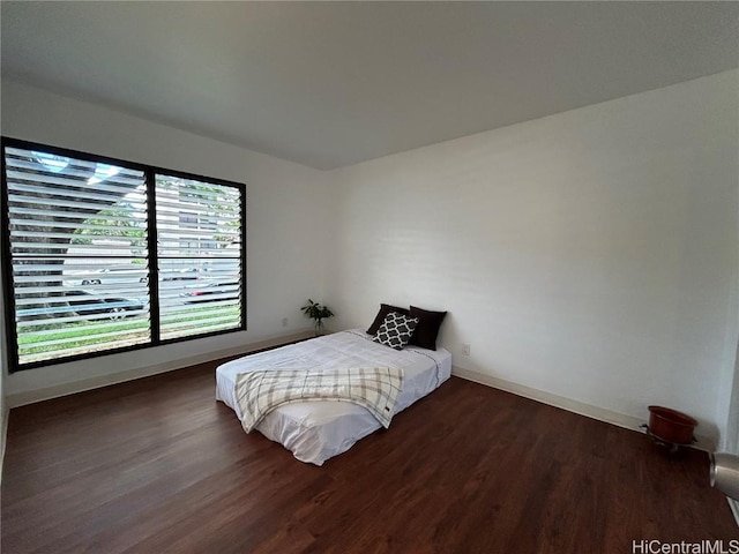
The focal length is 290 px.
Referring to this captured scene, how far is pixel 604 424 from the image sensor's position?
246 centimetres

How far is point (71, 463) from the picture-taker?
1857 millimetres

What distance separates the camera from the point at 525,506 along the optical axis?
5.32ft

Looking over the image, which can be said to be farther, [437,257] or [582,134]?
[437,257]

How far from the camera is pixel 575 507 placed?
5.31 ft

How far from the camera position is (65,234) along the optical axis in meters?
2.61

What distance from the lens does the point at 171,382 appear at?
119 inches

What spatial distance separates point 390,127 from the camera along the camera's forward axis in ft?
9.92

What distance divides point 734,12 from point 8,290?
5.09 m

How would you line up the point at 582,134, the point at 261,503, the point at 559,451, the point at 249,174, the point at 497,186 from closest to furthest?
1. the point at 261,503
2. the point at 559,451
3. the point at 582,134
4. the point at 497,186
5. the point at 249,174

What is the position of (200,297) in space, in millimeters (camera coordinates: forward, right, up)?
(3574, -2054, -245)

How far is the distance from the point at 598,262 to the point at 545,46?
170cm

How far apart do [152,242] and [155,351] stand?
3.85 feet

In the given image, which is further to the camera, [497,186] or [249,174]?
[249,174]

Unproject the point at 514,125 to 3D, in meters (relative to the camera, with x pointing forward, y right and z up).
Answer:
(2.88, 1.42, 1.48)

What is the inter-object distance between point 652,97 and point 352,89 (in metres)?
2.29

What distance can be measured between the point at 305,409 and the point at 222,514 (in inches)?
26.8

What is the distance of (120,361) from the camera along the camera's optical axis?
9.76 ft

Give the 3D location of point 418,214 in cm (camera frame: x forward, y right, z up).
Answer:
(366, 61, 78)

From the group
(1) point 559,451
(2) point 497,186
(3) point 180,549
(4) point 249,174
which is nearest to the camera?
(3) point 180,549

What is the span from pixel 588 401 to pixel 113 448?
3708 mm

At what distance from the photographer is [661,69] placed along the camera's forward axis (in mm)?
1999
